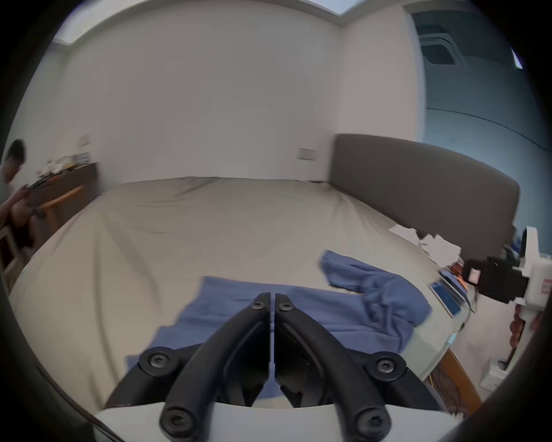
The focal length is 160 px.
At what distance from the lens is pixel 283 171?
4.642 feet

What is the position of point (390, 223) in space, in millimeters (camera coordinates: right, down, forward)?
(664, 7, 801)

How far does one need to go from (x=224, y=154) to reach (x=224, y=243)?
97.8 centimetres

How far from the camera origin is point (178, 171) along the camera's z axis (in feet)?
3.77

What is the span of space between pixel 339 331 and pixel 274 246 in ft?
1.03

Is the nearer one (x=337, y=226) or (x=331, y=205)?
(x=337, y=226)

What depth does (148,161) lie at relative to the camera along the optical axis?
3.365 ft

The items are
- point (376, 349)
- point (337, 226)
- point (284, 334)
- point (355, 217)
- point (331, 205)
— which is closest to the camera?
point (284, 334)

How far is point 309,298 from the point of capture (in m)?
0.34

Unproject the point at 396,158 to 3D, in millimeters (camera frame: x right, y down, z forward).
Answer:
(731, -384, 775)

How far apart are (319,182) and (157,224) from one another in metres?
1.39

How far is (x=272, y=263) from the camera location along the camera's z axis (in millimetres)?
438

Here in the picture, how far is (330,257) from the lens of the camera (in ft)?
1.58

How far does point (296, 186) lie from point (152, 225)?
1010 millimetres

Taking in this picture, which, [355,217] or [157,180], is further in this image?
[157,180]

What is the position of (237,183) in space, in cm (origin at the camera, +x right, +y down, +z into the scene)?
(-28.3, -28.3, 116.0)

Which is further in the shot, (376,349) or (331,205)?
(331,205)

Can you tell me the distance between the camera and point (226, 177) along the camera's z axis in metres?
1.30

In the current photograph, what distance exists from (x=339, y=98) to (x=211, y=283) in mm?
1760

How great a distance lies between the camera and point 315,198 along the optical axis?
102.1 cm

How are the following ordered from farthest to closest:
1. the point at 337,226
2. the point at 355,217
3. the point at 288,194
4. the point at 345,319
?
the point at 288,194 > the point at 355,217 > the point at 337,226 > the point at 345,319

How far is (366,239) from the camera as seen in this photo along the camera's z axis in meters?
0.61

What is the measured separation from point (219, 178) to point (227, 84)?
0.78 meters
